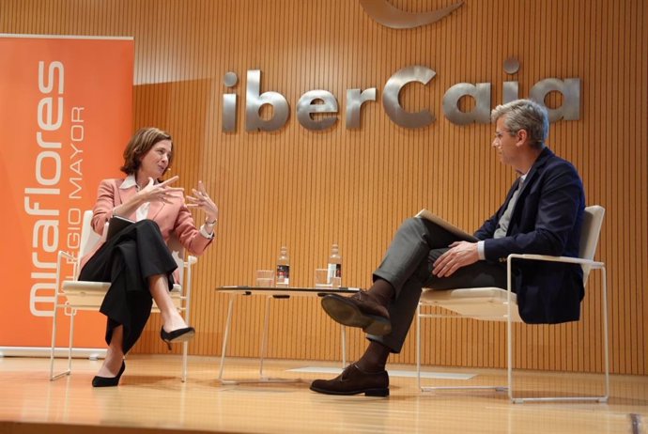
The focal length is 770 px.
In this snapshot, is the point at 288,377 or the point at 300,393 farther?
the point at 288,377

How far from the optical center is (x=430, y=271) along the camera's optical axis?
10.7 ft

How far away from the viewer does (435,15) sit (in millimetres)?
5898

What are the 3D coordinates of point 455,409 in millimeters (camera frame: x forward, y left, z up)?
(2867, -489, -711)

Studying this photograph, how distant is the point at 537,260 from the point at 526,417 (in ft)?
2.87

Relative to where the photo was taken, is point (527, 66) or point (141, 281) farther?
point (527, 66)

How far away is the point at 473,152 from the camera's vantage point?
5738 mm

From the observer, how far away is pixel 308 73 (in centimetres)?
612

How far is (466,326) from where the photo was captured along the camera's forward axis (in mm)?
5641

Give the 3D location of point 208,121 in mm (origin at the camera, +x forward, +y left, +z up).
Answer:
(6254, 937, 770)

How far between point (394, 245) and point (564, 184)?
0.79m

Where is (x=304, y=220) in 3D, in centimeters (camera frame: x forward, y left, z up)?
(602, 15, -3)

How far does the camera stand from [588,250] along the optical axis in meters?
3.43

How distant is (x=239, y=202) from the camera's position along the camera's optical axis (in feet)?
20.2

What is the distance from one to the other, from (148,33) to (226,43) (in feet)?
2.23

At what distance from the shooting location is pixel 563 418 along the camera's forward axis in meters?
2.62

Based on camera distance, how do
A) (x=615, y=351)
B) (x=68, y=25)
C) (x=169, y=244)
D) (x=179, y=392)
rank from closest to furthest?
(x=179, y=392)
(x=169, y=244)
(x=615, y=351)
(x=68, y=25)

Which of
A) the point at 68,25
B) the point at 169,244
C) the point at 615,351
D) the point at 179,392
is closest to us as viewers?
the point at 179,392

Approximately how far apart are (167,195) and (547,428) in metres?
2.29

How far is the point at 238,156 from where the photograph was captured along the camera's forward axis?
6176mm

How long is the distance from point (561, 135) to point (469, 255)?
2.73 metres

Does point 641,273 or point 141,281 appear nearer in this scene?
point 141,281

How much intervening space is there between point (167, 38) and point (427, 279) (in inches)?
155
